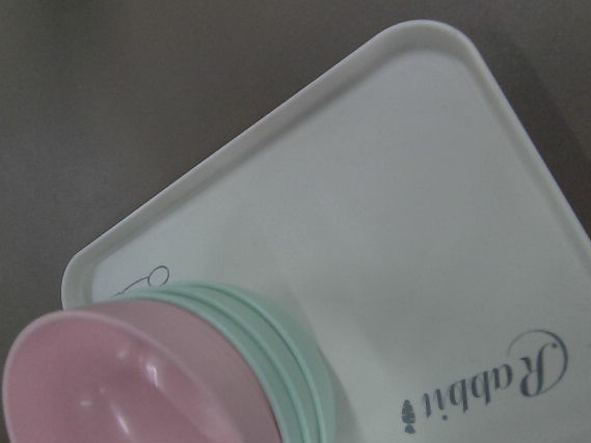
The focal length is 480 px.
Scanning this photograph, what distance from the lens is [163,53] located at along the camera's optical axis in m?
0.312

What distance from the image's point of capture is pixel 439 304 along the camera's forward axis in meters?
0.237

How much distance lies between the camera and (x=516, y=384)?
0.222 metres

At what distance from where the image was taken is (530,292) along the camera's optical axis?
21.9cm

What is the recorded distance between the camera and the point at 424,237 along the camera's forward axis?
0.786ft

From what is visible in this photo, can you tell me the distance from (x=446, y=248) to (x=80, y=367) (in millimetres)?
184

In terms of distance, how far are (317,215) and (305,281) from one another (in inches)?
1.49

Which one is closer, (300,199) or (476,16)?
(476,16)

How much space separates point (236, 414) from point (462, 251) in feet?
0.425

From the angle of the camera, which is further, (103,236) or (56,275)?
(56,275)

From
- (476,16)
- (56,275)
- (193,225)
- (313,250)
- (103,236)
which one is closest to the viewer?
(476,16)

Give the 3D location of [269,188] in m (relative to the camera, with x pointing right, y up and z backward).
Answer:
(-0.015, 0.019, -0.278)

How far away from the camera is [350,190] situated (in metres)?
0.256

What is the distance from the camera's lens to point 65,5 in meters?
0.349

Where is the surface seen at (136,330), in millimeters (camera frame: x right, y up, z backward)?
(-61, -42, -183)

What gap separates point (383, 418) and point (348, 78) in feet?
0.589

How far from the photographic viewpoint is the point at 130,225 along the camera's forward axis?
12.50 inches

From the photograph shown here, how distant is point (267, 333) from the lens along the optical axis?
0.211 meters

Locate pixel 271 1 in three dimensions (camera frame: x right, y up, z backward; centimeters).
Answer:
(-1.4, 12.6, -27.7)

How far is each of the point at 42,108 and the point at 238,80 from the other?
0.566 feet

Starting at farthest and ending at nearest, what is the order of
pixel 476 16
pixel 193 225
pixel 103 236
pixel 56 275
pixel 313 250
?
pixel 56 275 → pixel 103 236 → pixel 193 225 → pixel 313 250 → pixel 476 16

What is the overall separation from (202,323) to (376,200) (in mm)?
110

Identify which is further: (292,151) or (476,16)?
(292,151)
